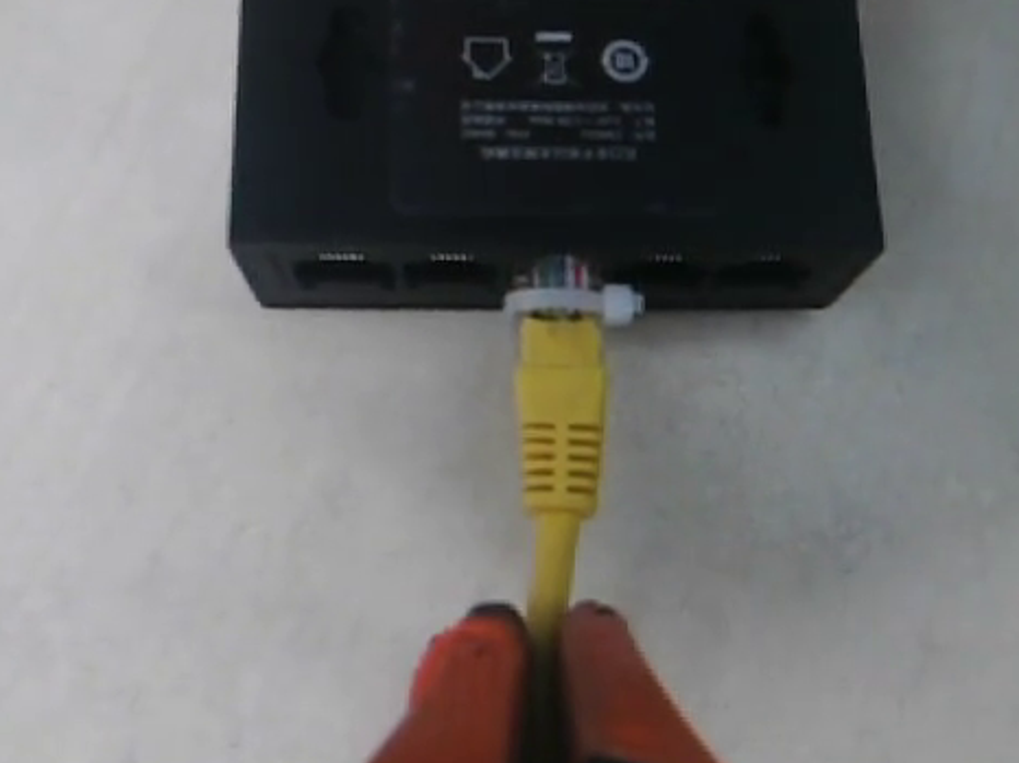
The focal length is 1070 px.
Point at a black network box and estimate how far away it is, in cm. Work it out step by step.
Position in the image: (624, 92)
Edges: (239, 112), (867, 112)
Apparent size = 867 - 239 = 628 px
Actual size ~ 8.3 cm
Depth = focal length * actual size / apparent size = 1070 * 8.3 / 628 = 14.1 cm
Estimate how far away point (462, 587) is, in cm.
15.1
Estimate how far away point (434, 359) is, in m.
0.157
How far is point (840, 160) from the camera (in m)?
0.142
